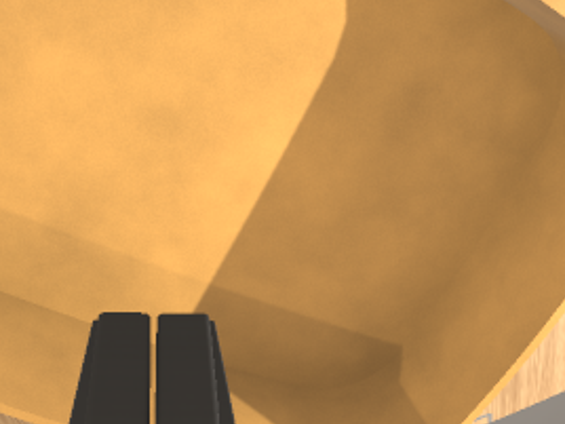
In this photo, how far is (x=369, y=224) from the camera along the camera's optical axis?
26.6cm

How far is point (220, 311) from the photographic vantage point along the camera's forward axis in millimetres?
274

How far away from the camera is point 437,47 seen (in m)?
0.232

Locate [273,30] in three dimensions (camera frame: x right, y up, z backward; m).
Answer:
(-0.002, 0.064, -0.218)

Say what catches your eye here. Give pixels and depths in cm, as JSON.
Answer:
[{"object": "bin", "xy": [138, 108], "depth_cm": 22.3}]

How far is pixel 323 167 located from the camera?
0.248 m

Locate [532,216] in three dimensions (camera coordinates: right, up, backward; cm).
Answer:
(10.6, -0.3, -25.5)

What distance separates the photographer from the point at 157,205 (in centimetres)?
24.4

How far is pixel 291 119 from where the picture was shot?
0.236 meters

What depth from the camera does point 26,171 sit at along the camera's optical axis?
0.743ft

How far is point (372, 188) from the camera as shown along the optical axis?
25.7cm
